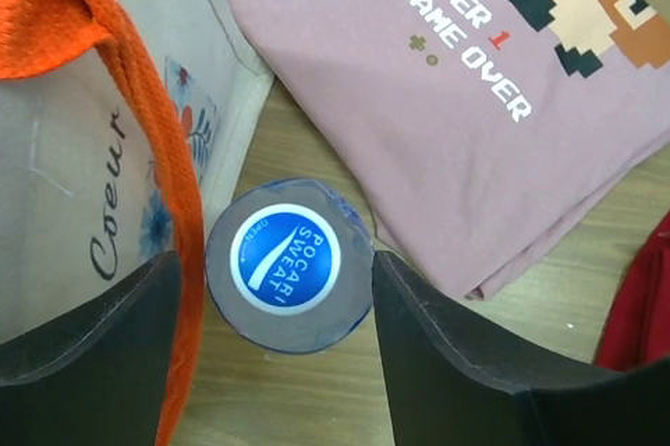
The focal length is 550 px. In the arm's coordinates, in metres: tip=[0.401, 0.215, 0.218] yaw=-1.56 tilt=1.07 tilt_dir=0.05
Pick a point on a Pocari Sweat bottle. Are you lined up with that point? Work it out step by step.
Pocari Sweat bottle: pixel (290, 248)
Going straight down, the gripper lands at: (273, 264)
Error right in the picture ≈ 0.005 m
Error up in the picture ≈ 0.004 m
Picture right, in the arm's axes = (cos(yaw), sin(yaw)) = (cos(-1.56), sin(-1.56)) = (0.011, -1.000)
Picture up, in the arm's axes = (-sin(yaw), cos(yaw)) = (1.000, 0.011)
Move = error right * picture right + error up * picture up = 0.005 * (0.011, -1.000) + 0.004 * (1.000, 0.011) = (0.004, -0.005) m
Goal = tip + move = (0.401, 0.215) + (0.004, -0.005) = (0.405, 0.210) m
Length of the move = sqrt(0.004^2 + (-0.005)^2) = 0.006 m
Lined up (within 0.02 m)? 0.006 < 0.02, so yes
